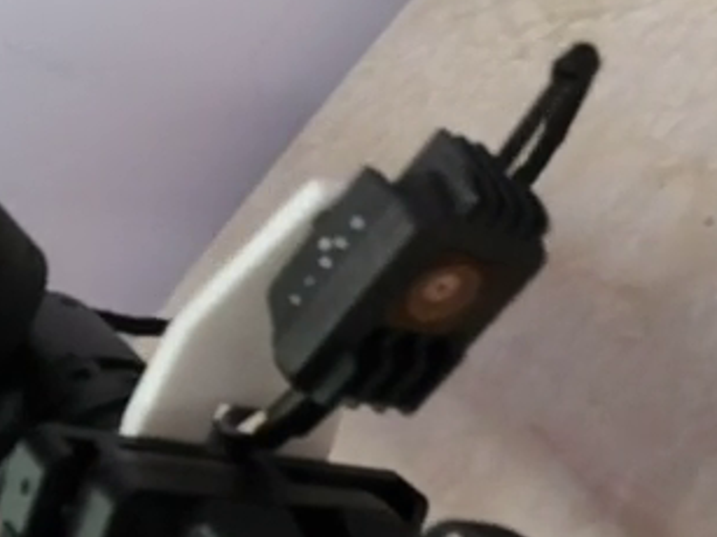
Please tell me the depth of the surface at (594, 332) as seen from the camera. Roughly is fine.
444 millimeters
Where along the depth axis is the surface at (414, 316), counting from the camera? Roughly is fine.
217 millimeters
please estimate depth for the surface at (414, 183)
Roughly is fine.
208 millimeters
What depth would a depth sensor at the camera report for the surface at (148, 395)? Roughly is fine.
238 millimeters
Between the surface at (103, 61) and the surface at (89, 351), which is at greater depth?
the surface at (103, 61)
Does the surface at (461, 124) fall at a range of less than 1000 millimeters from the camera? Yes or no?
yes
